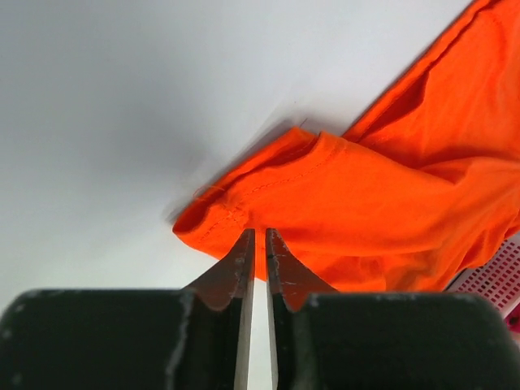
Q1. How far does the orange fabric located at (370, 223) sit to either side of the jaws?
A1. right 9.1 cm

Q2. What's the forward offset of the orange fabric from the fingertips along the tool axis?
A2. 6.7 cm

